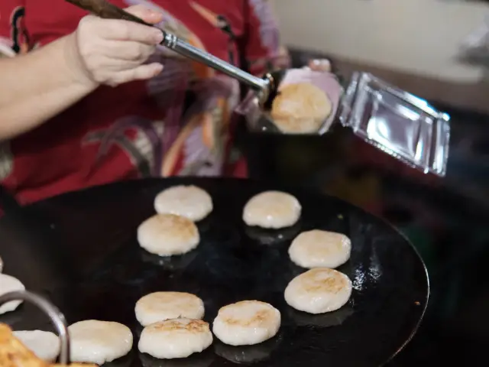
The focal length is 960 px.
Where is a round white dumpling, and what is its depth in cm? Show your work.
Position in the image: (175, 338)
Endpoints: (139, 342), (212, 333)
Size in the image = sqrt((212 - 139)^2 + (342 - 333)^2) = 74 px
True size: about 6.7 cm
Distance from the camera = focal length * true size / size in the image = 960 * 6.7 / 74 = 86.9 cm
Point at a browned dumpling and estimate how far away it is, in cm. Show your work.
Position in the image: (300, 108)
Endpoints: (270, 115), (331, 102)
Size in the image = sqrt((331 - 270)^2 + (115 - 102)^2) = 62 px
True size: about 7.3 cm
Distance from the camera = focal length * true size / size in the image = 960 * 7.3 / 62 = 113.0 cm
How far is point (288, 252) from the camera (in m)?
1.02
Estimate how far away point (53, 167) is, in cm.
112.4
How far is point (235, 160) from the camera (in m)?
1.31
